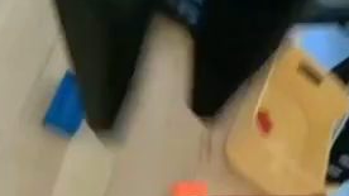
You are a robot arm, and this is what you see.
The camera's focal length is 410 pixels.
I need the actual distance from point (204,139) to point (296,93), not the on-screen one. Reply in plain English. 7.5 inches
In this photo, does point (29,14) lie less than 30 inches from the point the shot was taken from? yep
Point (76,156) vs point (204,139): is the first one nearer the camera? yep
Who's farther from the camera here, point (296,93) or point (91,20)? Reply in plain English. The farther one is point (296,93).
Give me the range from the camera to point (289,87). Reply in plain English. I'd say 23.9 inches.
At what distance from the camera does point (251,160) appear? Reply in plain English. Depth: 18.5 inches.
